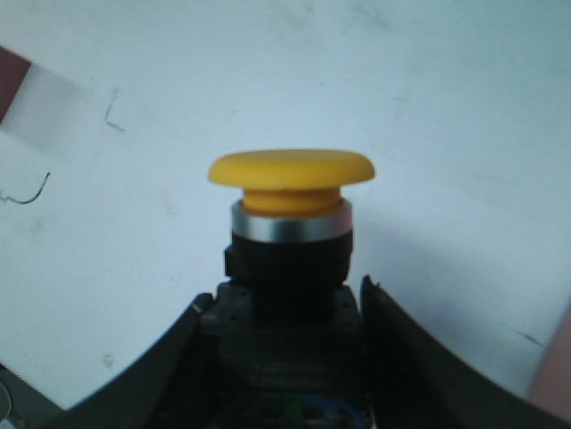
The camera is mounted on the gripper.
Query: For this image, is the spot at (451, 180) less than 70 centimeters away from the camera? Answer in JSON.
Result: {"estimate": true}
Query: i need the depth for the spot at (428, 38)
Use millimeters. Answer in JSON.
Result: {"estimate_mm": 290}
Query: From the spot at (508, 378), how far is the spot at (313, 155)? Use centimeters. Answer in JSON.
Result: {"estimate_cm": 23.3}
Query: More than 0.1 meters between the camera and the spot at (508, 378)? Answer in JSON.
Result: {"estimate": true}
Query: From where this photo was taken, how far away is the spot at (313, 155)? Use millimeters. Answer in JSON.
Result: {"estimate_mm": 103}
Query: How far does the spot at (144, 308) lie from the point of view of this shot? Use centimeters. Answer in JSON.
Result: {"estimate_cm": 31.4}
